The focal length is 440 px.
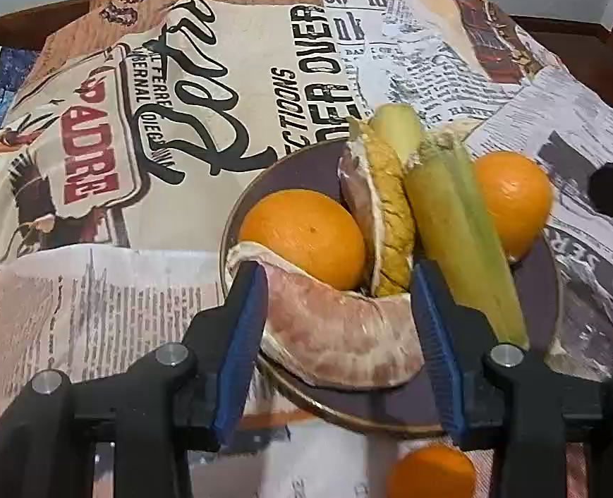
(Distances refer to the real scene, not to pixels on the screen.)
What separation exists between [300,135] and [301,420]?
0.679 ft

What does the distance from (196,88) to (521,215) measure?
0.283 m

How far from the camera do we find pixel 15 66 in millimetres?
645

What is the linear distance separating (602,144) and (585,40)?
206.5 cm

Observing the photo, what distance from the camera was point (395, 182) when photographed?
0.683 ft

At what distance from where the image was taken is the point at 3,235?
0.772ft

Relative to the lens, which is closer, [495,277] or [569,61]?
[495,277]

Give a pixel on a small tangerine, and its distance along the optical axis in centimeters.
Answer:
(432,483), 15.2 centimeters

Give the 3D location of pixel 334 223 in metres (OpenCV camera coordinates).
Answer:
(0.013, -0.012, 0.204)

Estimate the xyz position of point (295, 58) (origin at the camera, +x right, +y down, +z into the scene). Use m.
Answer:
(-0.013, -0.185, 0.395)

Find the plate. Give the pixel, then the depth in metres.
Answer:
[542,306], 0.224 metres

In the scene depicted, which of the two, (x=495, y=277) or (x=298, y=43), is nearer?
(x=495, y=277)

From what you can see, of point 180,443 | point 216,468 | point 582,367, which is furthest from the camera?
point 582,367

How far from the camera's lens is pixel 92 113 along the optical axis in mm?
288

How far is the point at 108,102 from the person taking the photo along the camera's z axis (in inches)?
11.75

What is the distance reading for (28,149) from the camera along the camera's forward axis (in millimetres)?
257

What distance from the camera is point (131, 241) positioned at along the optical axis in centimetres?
23.1

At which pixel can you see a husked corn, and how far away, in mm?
(465, 229), 183 mm

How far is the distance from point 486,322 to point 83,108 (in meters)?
0.310

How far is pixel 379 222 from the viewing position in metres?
0.204
